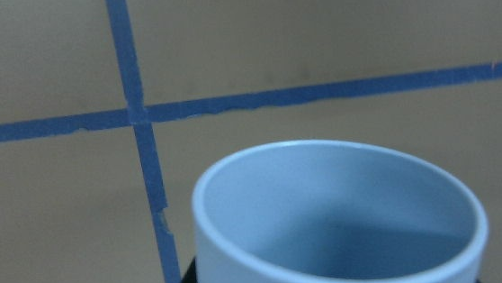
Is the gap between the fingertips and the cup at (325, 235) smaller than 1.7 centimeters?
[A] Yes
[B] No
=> B
